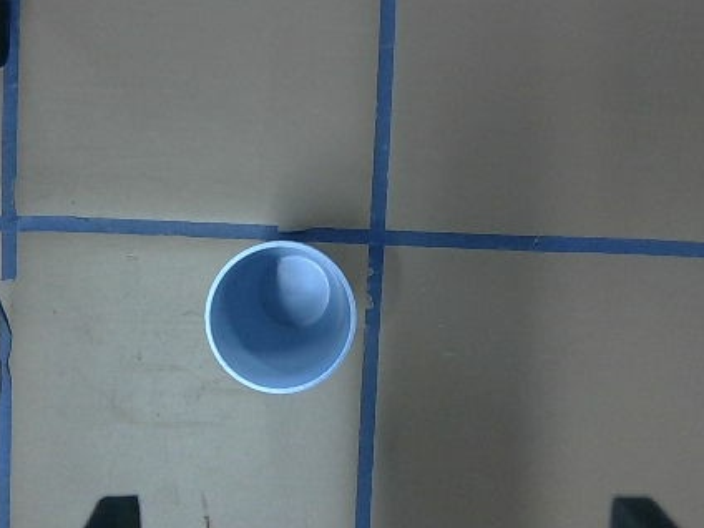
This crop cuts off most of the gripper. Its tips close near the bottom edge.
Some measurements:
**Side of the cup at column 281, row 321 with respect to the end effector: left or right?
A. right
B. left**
B.

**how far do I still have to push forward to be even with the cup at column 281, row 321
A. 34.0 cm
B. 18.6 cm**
A.

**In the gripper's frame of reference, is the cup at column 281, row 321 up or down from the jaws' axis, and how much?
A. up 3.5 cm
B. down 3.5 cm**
B.

